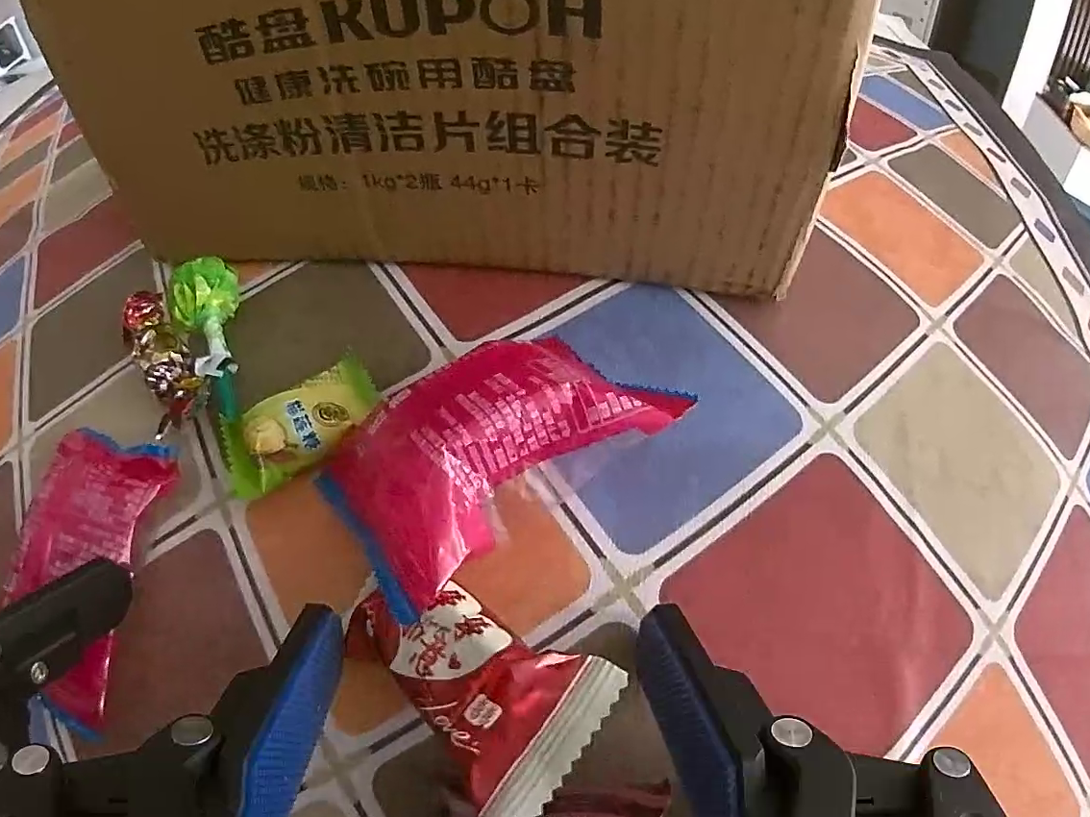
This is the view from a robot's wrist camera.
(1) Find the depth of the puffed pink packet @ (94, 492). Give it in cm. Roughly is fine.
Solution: 13
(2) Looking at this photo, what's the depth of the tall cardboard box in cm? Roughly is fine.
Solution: 10
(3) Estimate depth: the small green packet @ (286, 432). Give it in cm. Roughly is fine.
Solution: 14
